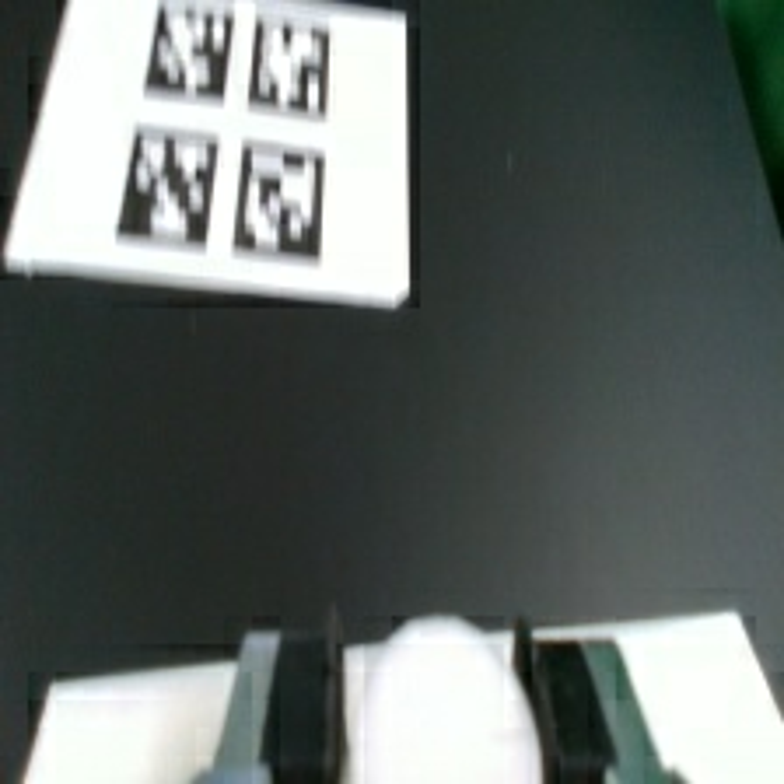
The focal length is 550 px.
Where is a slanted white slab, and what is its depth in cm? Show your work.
Position in the image: (211, 145)
Edge pixels: (41, 125), (407, 158)
Size in pixels = √((407 - 41)² + (158 - 125)²) = 367 px
Real size ≈ 20.9 cm
Depth = focal length × real size / size in pixels = 550 × 20.9 / 367 = 31.3 cm
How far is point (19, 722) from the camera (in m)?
0.220
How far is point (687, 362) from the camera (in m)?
0.312
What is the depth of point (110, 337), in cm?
27.8
